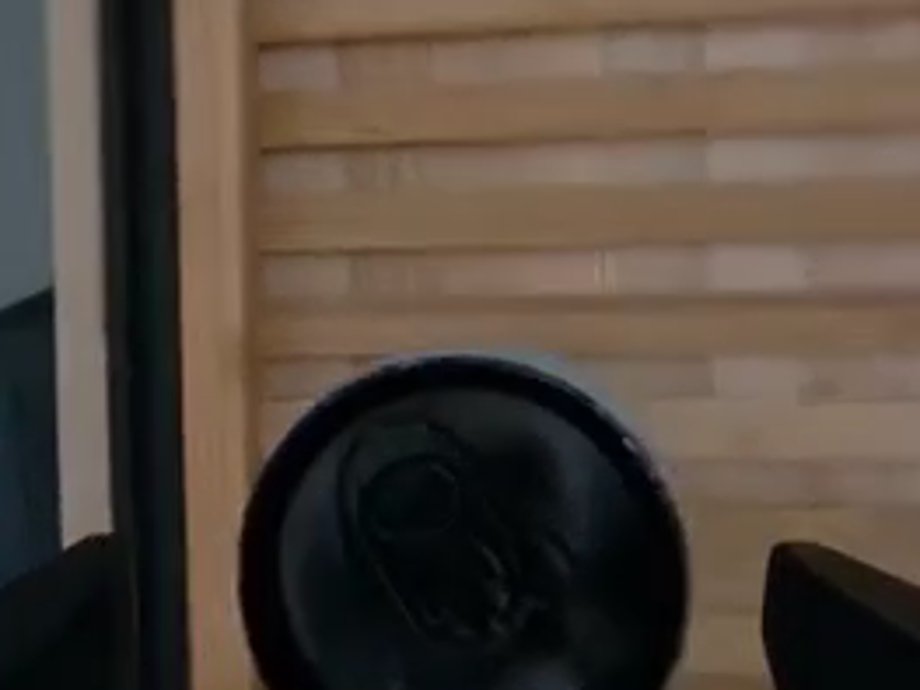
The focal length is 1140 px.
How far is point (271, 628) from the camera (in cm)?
14.0
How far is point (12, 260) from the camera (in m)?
1.146
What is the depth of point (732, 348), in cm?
28.1
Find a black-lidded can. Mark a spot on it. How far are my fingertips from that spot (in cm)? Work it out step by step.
Where the fingertips would meet: pixel (483, 601), depth ≈ 11.0 cm
Black-lidded can: pixel (460, 544), depth ≈ 13.6 cm
Forward = object depth − fingertip depth = 13.6 − 11.0 = 2.6 cm
Right of the fingertips ≈ 0.0 cm
Down from the fingertips ≈ -0.2 cm
Distance = √(forward² + right² + down²) = √(2.6² + 0.0² + (-0.2)²) = 2.6 cm
